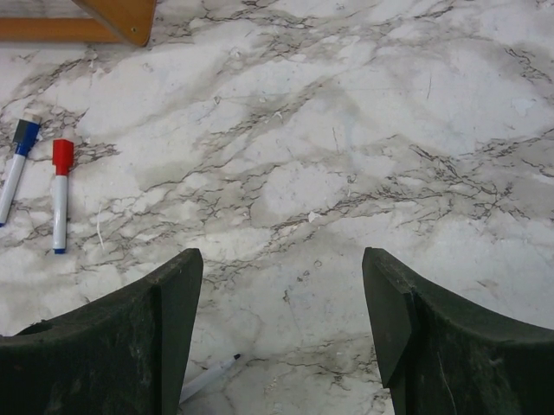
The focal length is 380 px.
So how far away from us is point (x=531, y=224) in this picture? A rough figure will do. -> 0.26 m.
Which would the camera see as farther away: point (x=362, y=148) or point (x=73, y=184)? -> Point (x=73, y=184).
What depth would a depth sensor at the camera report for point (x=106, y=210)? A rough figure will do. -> 0.35 m.
